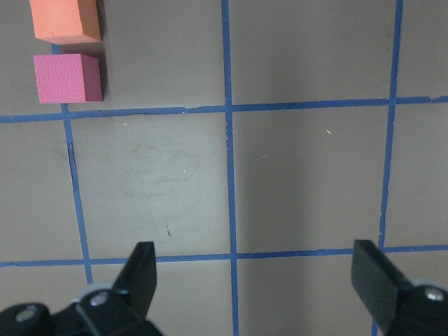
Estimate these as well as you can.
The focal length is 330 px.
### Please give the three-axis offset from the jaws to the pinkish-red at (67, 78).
left by 22.3 cm, up by 9.6 cm and forward by 27.5 cm

